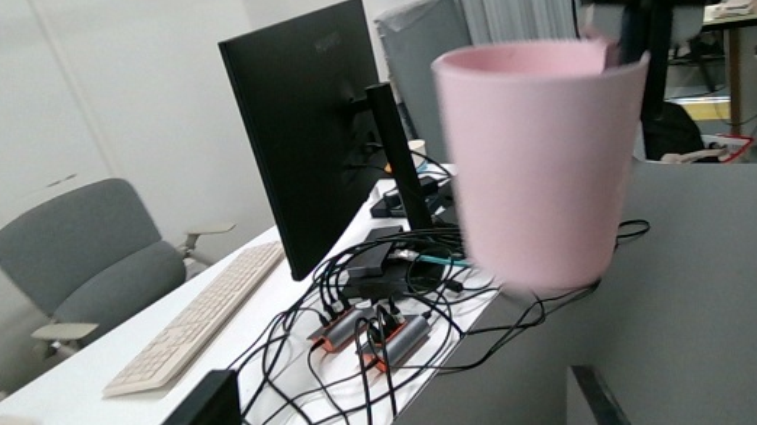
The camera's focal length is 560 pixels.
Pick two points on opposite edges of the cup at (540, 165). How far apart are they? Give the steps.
Physical size: about 7.6 cm
Edges: (456, 169), (630, 161)
Size in pixels = sqrt((630 - 456)^2 + (169 - 161)^2) = 174 px
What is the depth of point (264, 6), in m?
2.442
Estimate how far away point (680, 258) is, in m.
0.832
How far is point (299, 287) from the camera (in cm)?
105.9
